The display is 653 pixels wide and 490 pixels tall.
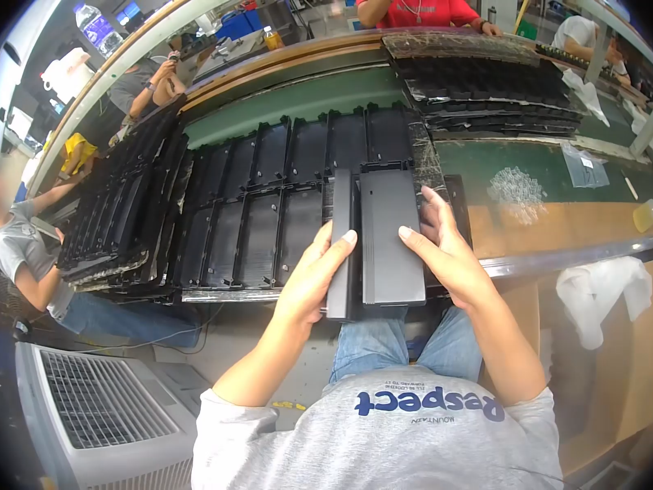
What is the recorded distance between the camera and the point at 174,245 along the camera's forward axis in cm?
42.3

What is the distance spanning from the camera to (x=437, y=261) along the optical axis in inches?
8.86

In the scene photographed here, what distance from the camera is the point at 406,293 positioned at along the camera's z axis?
247 millimetres

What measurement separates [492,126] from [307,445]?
0.597 metres

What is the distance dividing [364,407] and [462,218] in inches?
12.38

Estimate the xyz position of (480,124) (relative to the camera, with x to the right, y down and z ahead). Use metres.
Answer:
(0.305, -0.241, 0.386)

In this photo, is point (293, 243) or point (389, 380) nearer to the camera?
point (389, 380)

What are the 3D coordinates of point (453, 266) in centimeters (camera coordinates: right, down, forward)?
(12.2, 2.0, 22.0)

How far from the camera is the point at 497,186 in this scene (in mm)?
402

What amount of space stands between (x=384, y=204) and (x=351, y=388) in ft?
0.732

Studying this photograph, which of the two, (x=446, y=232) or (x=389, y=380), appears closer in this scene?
(x=446, y=232)

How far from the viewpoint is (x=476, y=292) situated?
21.1 cm

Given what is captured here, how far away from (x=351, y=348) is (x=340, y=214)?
1.264 ft

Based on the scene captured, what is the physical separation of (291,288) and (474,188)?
0.396 m

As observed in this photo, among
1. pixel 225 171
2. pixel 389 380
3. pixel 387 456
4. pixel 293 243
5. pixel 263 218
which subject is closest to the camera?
pixel 387 456

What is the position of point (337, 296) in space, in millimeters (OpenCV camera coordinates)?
(10, 49, 237)

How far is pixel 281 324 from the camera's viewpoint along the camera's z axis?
240mm

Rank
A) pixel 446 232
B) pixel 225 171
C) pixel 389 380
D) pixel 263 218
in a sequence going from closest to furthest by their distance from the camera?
pixel 446 232, pixel 389 380, pixel 263 218, pixel 225 171

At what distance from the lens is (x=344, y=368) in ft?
1.729

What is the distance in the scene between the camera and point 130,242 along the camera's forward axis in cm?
31.2

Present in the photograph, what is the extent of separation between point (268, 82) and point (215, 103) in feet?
0.745

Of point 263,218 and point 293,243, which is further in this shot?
point 263,218

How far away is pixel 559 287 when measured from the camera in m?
0.326
